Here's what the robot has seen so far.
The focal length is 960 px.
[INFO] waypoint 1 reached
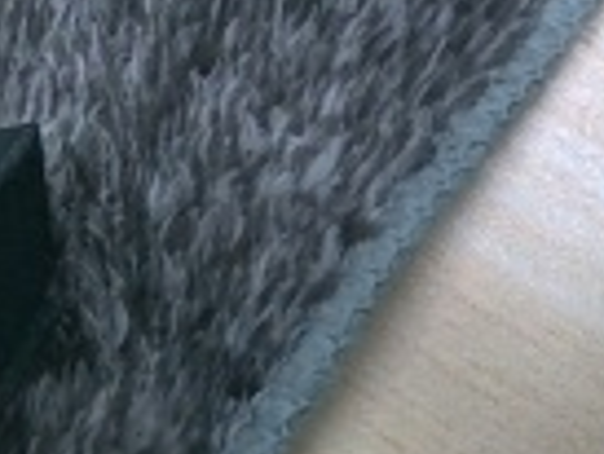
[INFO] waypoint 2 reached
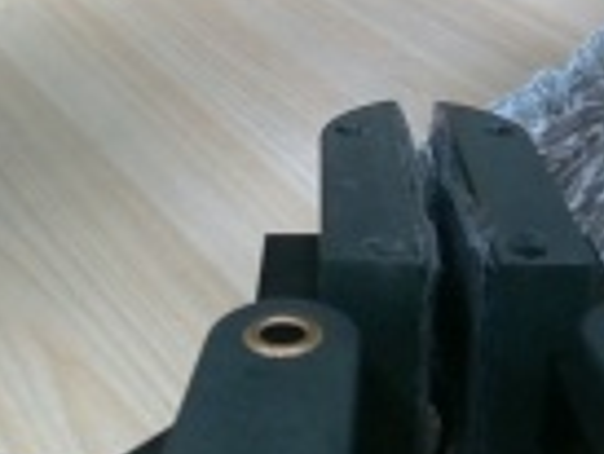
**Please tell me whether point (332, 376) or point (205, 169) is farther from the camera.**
Point (205, 169)

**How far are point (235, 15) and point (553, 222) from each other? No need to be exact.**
207 mm

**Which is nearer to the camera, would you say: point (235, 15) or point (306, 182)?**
Point (306, 182)

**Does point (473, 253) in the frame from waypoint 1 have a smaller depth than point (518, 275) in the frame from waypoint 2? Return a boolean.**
False

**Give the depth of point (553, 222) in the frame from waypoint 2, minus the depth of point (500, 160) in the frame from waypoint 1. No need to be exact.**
-25 mm

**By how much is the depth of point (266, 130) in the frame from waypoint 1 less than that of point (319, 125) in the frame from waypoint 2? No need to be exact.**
154 mm

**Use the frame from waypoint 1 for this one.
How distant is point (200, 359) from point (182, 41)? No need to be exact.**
31 mm

